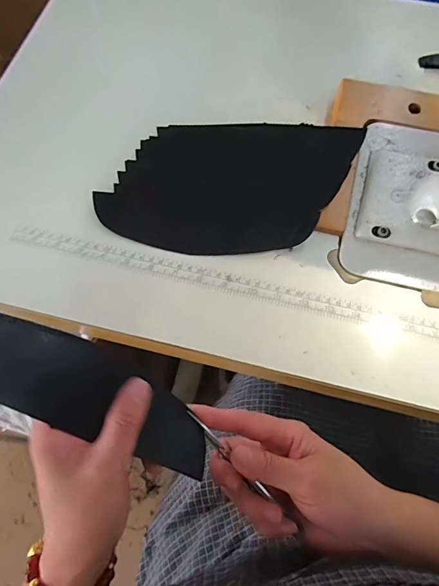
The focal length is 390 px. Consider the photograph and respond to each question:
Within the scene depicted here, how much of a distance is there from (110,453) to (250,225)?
247 millimetres

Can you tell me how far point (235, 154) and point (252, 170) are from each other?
1.04 inches

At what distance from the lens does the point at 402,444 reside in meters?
0.49

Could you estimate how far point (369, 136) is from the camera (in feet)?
1.39

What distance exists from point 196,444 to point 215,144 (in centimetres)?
29.5

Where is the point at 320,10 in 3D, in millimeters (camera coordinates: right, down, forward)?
(132, -367, 504)

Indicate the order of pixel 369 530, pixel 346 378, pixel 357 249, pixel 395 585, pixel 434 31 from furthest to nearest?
pixel 434 31 > pixel 357 249 > pixel 346 378 > pixel 369 530 > pixel 395 585

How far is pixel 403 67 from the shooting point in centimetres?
49.3

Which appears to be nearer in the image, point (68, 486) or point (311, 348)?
point (68, 486)

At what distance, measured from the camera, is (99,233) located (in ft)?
1.32

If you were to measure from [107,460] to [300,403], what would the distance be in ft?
1.07

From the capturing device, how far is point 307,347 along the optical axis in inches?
14.11

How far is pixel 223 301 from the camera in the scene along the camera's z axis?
378mm

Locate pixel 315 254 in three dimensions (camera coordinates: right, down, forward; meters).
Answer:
(0.097, -0.040, 0.393)

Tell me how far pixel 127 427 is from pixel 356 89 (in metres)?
0.43

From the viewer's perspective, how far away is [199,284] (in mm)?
384

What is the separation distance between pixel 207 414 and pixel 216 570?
12.5cm

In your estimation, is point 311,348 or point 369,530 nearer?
point 369,530

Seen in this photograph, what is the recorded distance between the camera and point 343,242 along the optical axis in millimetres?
395

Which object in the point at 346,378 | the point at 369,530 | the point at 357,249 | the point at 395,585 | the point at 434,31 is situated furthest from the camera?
the point at 434,31

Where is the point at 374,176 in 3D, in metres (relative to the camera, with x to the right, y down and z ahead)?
(0.163, -0.122, 0.407)

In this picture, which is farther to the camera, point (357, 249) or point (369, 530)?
point (357, 249)

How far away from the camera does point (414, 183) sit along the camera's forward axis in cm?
39.6
